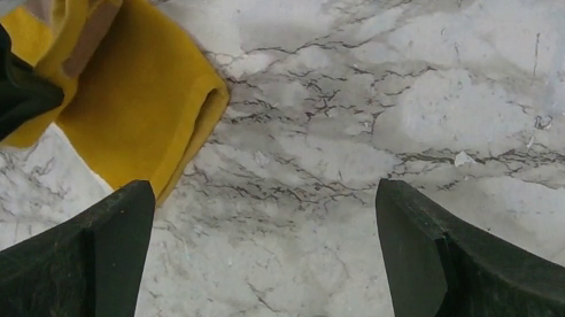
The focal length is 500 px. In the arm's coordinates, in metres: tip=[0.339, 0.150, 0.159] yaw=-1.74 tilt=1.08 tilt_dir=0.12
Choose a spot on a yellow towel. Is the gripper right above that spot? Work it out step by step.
Yellow towel: at (137, 115)
Going straight down, the gripper lands at: (397, 188)
Offset right in the picture ≈ -0.184 m
Offset up in the picture ≈ 0.055 m
Picture right, in the arm's axes = (cos(yaw), sin(yaw)) = (cos(-1.74), sin(-1.74)) = (-0.168, -0.986)
Picture up, in the arm's axes = (-sin(yaw), cos(yaw)) = (0.986, -0.168)
Move = offset right · picture right + offset up · picture up = -0.184 · (-0.168, -0.986) + 0.055 · (0.986, -0.168) = (0.085, 0.172) m
Goal = tip + move = (0.339, 0.150) + (0.085, 0.172) = (0.424, 0.322) m
Length of the move = √(0.085² + 0.172²) = 0.192 m
Lined up (within 0.02 m)? 0.192 ≥ 0.02, so no
